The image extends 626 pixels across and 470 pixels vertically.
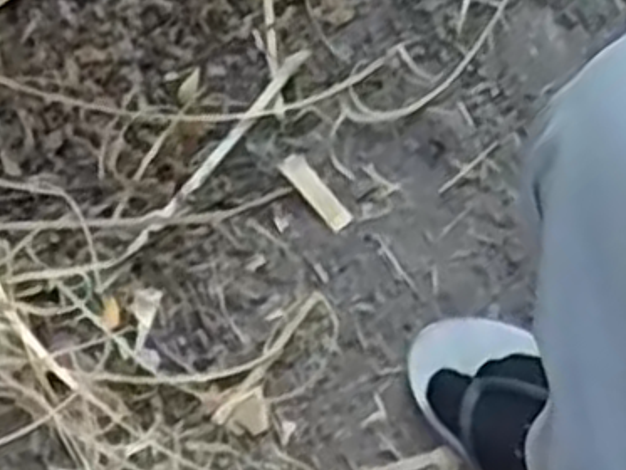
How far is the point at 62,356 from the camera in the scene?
0.805 m

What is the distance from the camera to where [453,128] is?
2.986 ft

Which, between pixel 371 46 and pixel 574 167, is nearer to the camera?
pixel 574 167

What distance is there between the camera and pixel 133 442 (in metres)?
0.780

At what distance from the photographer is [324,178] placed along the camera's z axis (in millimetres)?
894

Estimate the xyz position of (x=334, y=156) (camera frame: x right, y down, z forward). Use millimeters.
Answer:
(17, -61, 901)

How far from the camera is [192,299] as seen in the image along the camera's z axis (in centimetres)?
85.6

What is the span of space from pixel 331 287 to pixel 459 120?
173 millimetres

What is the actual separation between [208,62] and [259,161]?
0.094m

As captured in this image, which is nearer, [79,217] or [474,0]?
[79,217]

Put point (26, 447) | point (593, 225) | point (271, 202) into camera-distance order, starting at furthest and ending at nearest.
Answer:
1. point (271, 202)
2. point (26, 447)
3. point (593, 225)

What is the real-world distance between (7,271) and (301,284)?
207 millimetres

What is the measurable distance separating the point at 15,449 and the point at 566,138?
55.1 cm

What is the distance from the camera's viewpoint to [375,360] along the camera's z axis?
0.824 meters

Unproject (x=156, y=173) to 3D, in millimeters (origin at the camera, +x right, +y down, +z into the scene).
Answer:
(-118, -47, 889)

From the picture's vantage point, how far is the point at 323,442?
0.805m

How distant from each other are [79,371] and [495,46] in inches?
16.51

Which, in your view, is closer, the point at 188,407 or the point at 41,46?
the point at 188,407

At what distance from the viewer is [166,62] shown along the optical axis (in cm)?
92.2

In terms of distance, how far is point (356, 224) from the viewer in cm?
88.1

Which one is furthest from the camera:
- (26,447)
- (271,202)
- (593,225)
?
(271,202)

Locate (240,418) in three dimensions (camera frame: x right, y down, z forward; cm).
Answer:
(-5.0, 12.7, 81.3)

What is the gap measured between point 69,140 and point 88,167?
0.026 metres
